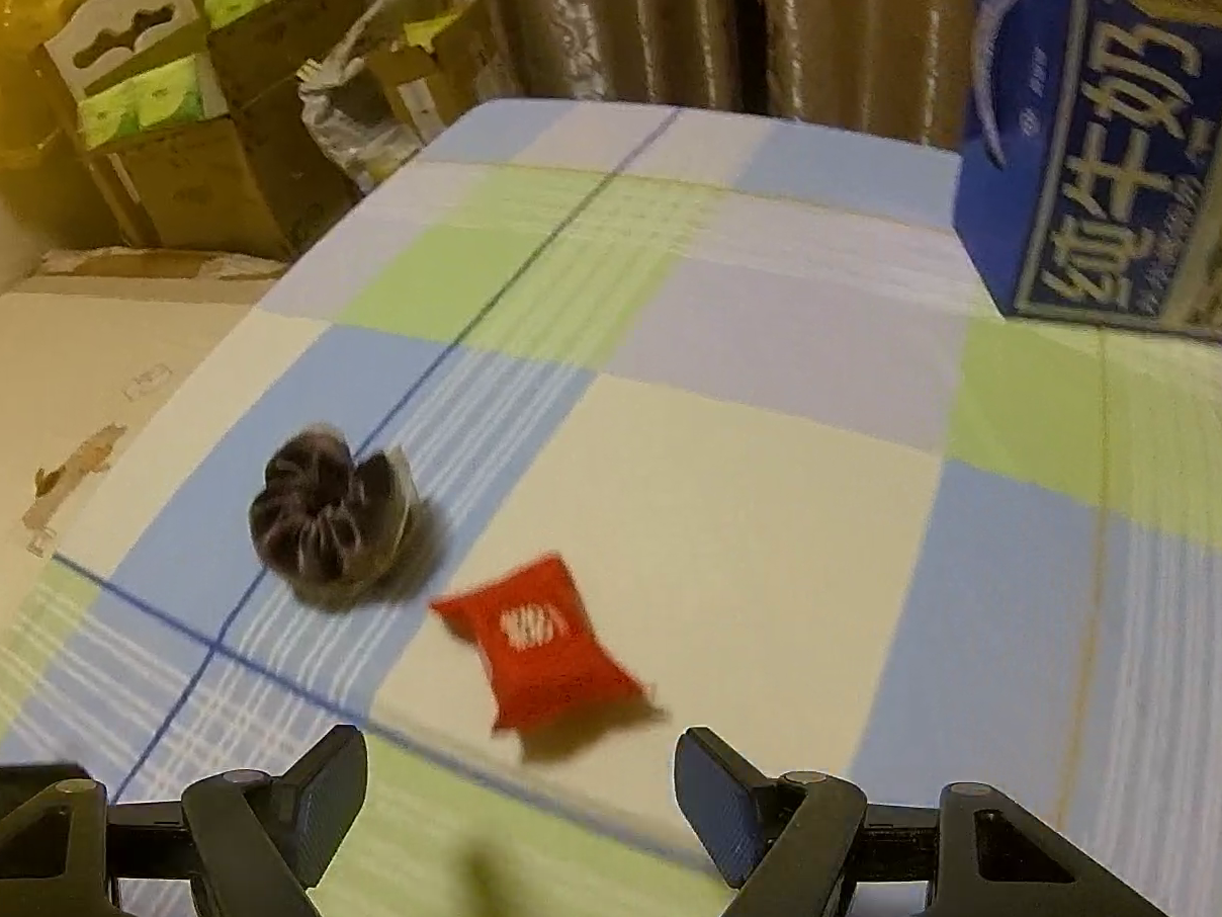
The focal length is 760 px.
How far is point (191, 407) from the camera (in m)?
0.353
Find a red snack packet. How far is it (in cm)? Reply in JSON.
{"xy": [546, 662], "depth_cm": 21.2}
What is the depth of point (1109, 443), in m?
0.240
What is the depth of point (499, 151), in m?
0.451
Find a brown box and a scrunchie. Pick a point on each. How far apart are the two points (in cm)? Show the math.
Brown box: at (439, 81), depth ≈ 80.8 cm
Scrunchie: at (327, 515), depth ≈ 24.7 cm
Offset across the image ≈ 58.6 cm
Depth offset = 80.8 - 24.7 = 56.1 cm
Total distance = √(offset across the image² + depth offset²) = √(58.6² + 56.1²) = 81.1 cm
